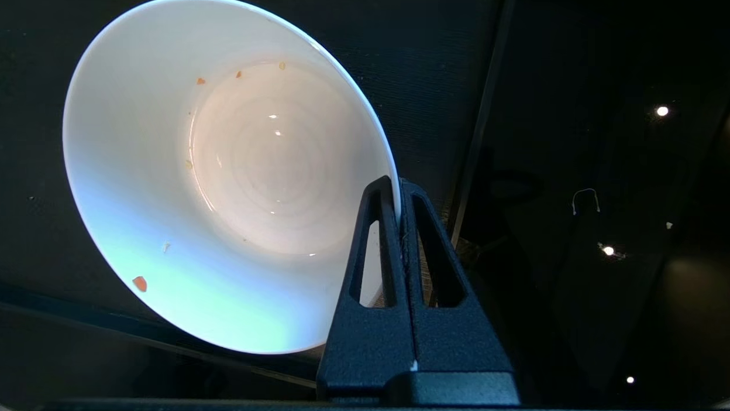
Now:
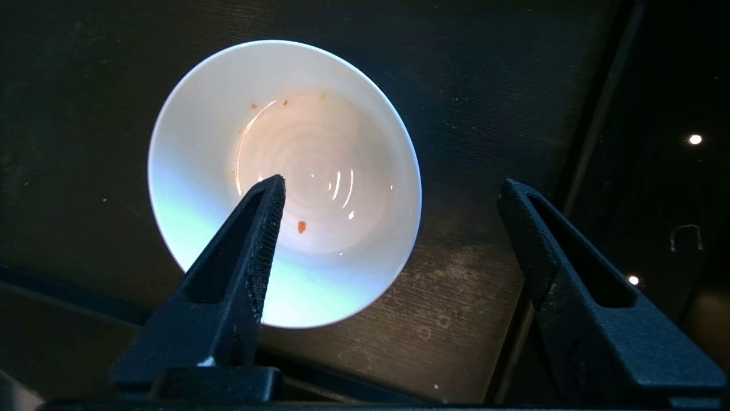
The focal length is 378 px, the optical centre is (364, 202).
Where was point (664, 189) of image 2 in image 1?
[563, 156]
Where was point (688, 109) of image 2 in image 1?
[578, 78]
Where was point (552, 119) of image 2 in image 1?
[453, 93]
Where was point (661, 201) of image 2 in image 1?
[562, 168]
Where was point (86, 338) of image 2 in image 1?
[29, 338]
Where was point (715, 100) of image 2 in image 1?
[602, 68]
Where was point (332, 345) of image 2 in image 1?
hidden
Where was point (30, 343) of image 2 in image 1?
out of view
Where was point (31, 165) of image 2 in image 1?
out of view
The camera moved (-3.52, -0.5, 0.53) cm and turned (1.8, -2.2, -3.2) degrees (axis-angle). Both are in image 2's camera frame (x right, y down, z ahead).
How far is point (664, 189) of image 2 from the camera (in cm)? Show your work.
Match in image 1: (563, 156)
Lens distortion: small
Corrected for the turn = (563, 156) rotated by (-1.8, 2.2, 3.2) degrees = (583, 179)
Shift in x = 583 - 664 = -81 px
Pixels from centre = 583 - 364 = 219 px
Depth = (focal length * move right - pixels from centre * move ahead) / shift = (378 * (-3.52) - 219 * 0.53) / (-81) = (-1330.56 - 116.07) / (-81) = -1446.63 / (-81) = 17.9 cm
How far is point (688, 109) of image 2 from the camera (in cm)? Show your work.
Match in image 1: (578, 78)
Lens distortion: small
Corrected for the turn = (578, 78) rotated by (-1.8, 2.2, 3.2) degrees = (602, 101)
Shift in x = 602 - 688 = -86 px
Pixels from centre = 602 - 364 = 238 px
Depth = (focal length * move right - pixels from centre * move ahead) / shift = (378 * (-3.52) - 238 * 0.53) / (-86) = (-1330.56 - 126.14) / (-86) = -1456.7 / (-86) = 16.9 cm
